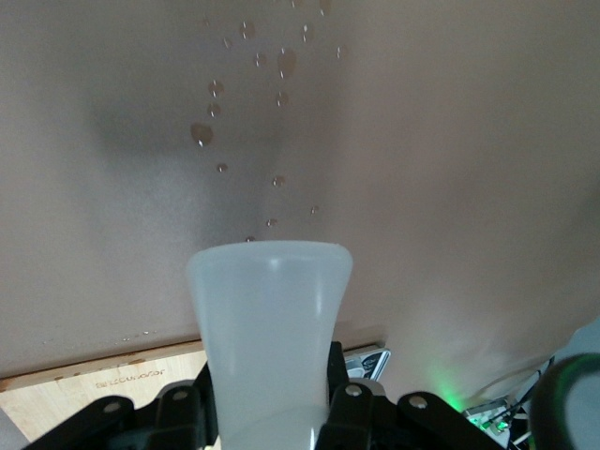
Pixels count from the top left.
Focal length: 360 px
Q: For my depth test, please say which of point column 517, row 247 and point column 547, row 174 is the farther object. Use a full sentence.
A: Of the pair point column 517, row 247 and point column 547, row 174, the one farther out is point column 517, row 247.
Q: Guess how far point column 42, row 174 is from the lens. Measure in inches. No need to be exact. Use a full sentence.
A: From where the picture was taken, point column 42, row 174 is about 10 inches away.
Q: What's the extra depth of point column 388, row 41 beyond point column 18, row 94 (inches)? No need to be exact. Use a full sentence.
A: The depth of point column 388, row 41 exceeds that of point column 18, row 94 by 2 inches.
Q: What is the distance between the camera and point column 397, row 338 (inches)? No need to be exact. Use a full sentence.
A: Measured from the camera, point column 397, row 338 is 23 inches away.
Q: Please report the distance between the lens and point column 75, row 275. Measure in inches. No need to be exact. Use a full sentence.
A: The distance from the camera to point column 75, row 275 is 12 inches.
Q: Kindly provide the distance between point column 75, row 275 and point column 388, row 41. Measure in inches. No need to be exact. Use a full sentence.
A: distance from point column 75, row 275 to point column 388, row 41 is roughly 13 inches
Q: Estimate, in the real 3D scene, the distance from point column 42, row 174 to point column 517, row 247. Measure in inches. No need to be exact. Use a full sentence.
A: distance from point column 42, row 174 to point column 517, row 247 is roughly 22 inches
